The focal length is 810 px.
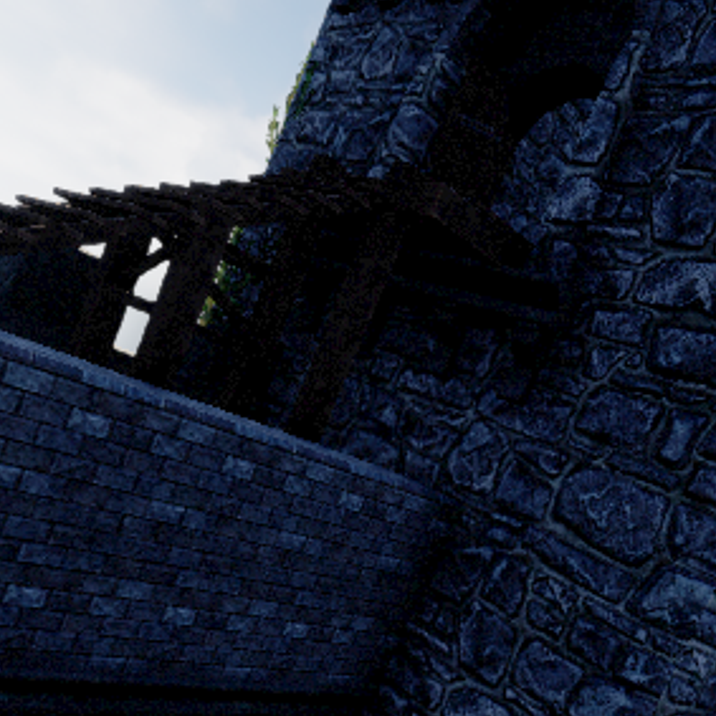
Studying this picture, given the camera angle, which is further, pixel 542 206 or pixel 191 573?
pixel 542 206

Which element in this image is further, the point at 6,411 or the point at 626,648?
the point at 626,648

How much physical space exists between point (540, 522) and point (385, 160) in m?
5.84

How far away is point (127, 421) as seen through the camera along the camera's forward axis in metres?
6.46

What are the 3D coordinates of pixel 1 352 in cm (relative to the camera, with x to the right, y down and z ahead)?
(-251, 0, 573)

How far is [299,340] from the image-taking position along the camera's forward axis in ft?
40.9

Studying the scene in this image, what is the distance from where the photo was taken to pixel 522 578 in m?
8.54

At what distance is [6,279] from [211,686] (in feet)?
18.4

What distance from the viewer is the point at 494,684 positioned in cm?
829

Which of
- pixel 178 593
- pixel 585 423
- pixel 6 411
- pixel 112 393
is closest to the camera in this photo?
pixel 6 411

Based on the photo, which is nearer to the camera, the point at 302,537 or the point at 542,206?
the point at 302,537

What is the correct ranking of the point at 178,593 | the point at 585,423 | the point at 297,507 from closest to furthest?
1. the point at 178,593
2. the point at 297,507
3. the point at 585,423

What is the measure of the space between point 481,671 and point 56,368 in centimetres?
549

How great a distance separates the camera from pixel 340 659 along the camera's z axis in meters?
8.72

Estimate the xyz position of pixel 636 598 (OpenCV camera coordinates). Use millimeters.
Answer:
(2705, 2361, 7655)

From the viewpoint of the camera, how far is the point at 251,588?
7.66 metres

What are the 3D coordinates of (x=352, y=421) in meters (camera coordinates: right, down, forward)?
(-0.08, 0.94, 11.13)

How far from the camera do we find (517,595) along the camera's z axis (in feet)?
27.9

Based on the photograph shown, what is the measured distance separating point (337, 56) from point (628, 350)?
7.73 meters

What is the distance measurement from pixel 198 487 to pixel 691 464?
4.66 m

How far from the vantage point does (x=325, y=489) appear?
315 inches

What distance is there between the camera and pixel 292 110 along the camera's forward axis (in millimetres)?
14550

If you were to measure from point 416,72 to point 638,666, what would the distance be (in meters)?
8.55
